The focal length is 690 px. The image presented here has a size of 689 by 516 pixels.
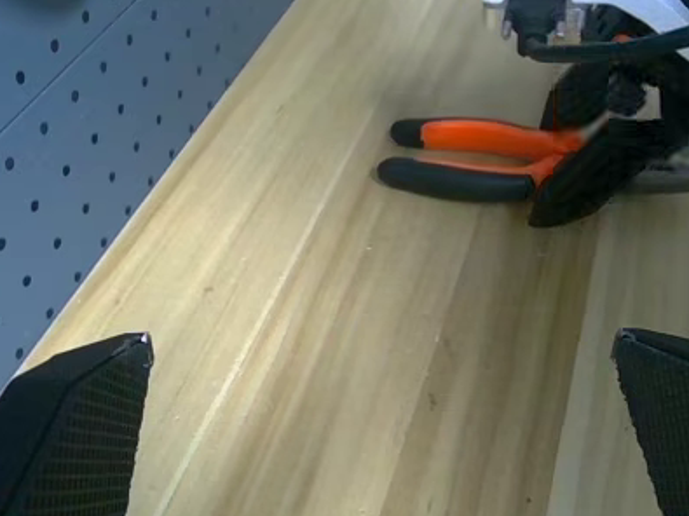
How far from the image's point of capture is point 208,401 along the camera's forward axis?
0.278m

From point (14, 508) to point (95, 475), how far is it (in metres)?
0.018

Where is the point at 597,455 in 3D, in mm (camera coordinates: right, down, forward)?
(93, 73, 251)

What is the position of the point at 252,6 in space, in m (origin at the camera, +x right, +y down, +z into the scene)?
(-0.057, -0.153, 0.424)

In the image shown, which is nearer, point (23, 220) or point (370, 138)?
point (23, 220)

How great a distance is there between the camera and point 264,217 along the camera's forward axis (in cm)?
34.4

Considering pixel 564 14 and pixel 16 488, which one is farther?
pixel 564 14

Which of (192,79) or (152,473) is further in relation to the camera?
(192,79)

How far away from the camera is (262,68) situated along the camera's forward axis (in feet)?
1.401

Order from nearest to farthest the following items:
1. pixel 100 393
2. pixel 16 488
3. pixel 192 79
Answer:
1. pixel 16 488
2. pixel 100 393
3. pixel 192 79

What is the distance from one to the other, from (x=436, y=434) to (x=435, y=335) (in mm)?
46

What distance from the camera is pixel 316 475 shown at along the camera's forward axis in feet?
0.834

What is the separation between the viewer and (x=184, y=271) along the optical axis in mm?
324

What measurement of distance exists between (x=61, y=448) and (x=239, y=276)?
25.1 centimetres

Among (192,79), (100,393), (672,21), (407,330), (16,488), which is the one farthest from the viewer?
(192,79)

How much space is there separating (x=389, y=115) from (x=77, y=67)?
0.562 ft

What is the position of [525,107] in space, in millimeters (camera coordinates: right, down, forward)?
(101, -84, 390)

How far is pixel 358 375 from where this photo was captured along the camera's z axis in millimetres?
281

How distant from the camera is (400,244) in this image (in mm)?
327

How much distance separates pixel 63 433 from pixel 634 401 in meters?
0.078

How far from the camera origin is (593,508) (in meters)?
0.239

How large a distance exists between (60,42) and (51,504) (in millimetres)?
257

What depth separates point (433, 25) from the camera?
0.452m
